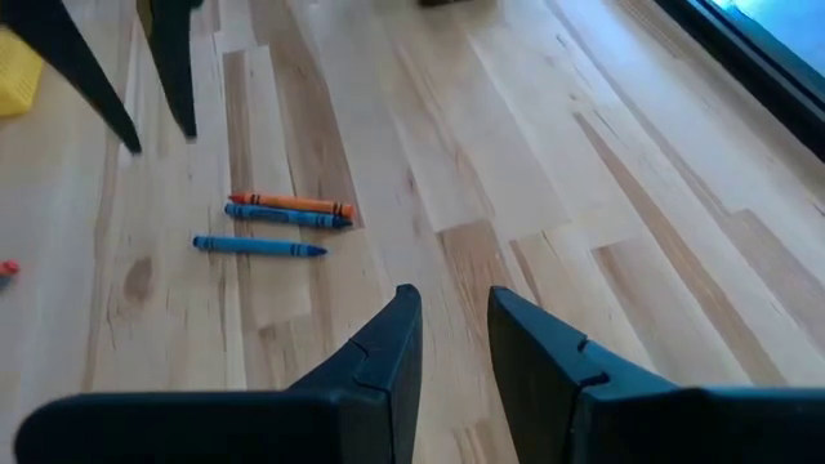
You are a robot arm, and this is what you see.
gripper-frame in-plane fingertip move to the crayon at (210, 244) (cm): 15.2 to the left, then 5.1 down
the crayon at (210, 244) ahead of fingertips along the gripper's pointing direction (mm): 164
